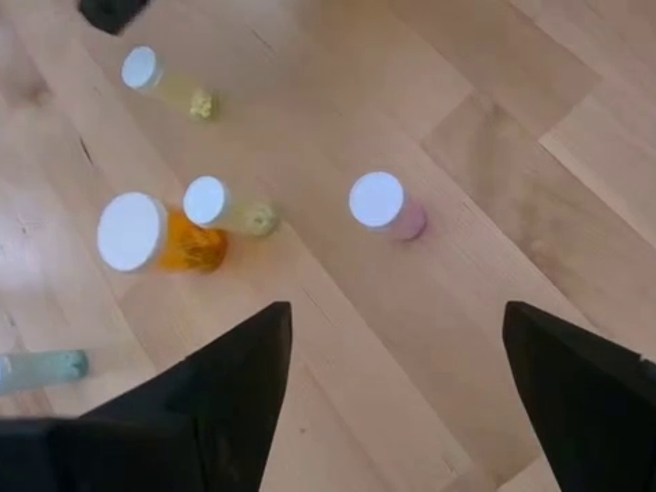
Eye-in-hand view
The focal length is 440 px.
From the look of it, point column 454, row 278 is 9.6 inches from the camera.
From the look of it, point column 543, row 284 is 8.8 inches from the camera.
From the look of it, point column 634, row 111 is 8.5 inches from the camera.
From the look of it, point column 428, row 82 is 10.4 inches from the camera.
